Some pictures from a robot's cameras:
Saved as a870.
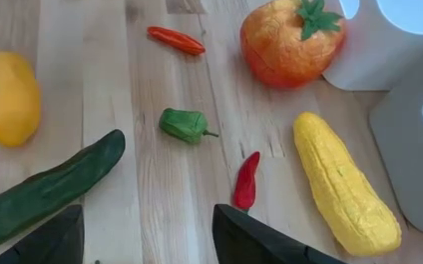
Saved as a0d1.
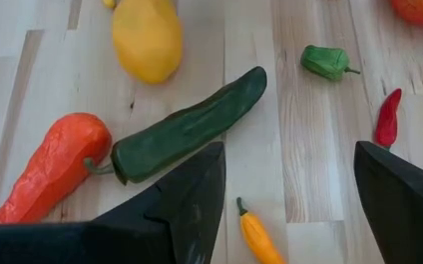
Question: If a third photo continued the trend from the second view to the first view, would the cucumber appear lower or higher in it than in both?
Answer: lower

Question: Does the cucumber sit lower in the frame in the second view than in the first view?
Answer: no

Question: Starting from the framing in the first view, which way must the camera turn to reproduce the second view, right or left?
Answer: left

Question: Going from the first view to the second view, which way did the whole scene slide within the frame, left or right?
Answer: right

